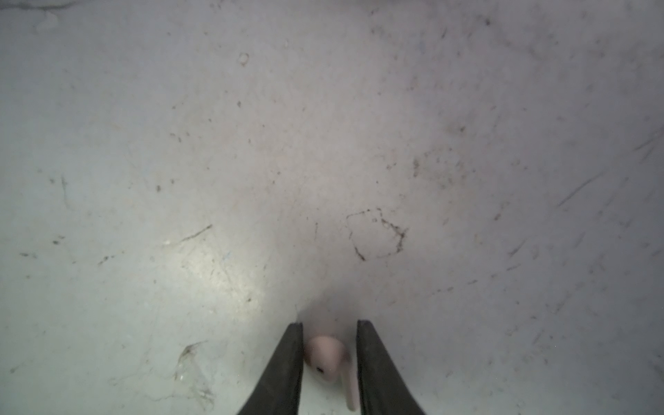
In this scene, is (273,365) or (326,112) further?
(326,112)

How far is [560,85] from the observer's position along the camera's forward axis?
9.3cm

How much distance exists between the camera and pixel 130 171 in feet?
0.304

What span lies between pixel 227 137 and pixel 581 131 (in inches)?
5.66

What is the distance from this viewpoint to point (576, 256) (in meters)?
0.098

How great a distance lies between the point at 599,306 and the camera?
99 mm

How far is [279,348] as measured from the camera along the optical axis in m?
0.077

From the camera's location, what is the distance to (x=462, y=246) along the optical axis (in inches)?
3.82

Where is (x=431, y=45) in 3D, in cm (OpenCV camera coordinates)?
(4.1, -5.8, 9.2)

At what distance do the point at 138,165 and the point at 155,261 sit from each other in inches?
1.44

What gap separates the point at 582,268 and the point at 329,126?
0.120m

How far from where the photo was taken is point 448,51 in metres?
0.092

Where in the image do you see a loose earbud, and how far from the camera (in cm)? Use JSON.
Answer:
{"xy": [323, 353], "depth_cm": 9.5}

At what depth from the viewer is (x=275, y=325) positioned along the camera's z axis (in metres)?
0.098

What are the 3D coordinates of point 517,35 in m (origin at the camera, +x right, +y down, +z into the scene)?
(0.075, -0.062, 0.092)

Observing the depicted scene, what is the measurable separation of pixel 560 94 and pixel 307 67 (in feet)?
0.335

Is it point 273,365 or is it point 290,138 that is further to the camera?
point 290,138
